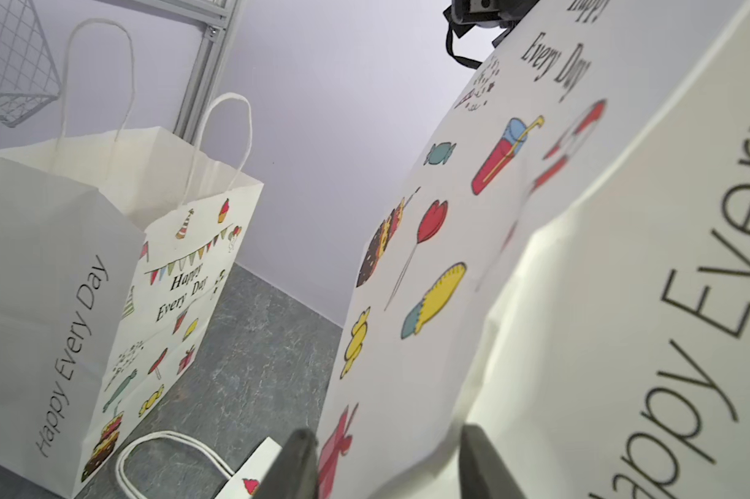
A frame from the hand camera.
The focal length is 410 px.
Prompt: Is the gripper currently to the right of the bag at (x=110, y=224), so that it must move left?
Response: Yes

Prompt: what depth is the bag at (x=110, y=224) at
Tell me briefly.
Response: Depth: 0.32 m.

